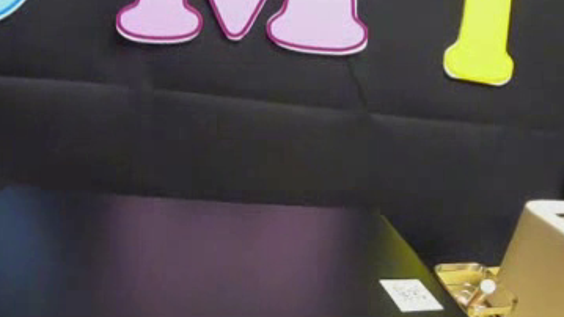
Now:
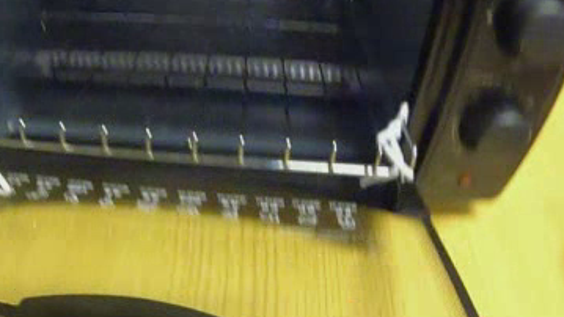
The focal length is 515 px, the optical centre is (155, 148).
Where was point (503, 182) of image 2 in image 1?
out of view
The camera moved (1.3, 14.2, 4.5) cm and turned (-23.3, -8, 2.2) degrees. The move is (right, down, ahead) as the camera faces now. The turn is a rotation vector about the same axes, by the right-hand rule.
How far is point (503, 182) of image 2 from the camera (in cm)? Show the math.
Match in image 1: out of view, so can't triangulate
Estimated depth ≈ 23.9 cm
